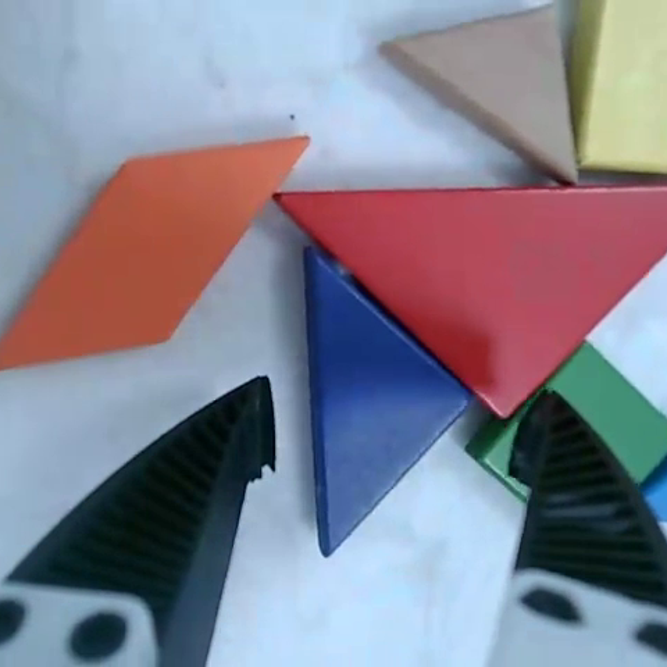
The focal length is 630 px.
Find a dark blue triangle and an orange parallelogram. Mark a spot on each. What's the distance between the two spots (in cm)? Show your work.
Dark blue triangle: pixel (368, 388), depth ≈ 13.0 cm
Orange parallelogram: pixel (143, 252), depth ≈ 11.8 cm
Gap across the image ≈ 5.1 cm
Depth gap = 13.0 − 11.8 = 1.2 cm
Distance = √(gap across the image² + depth gap²) = √(5.1² + 1.2²) = 5.2 cm
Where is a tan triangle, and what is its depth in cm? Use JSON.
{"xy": [499, 77], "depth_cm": 11.9}
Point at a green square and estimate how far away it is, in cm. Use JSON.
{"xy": [617, 412], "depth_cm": 13.6}
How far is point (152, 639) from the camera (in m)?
0.073
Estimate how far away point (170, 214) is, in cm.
11.8
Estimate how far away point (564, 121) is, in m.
0.122
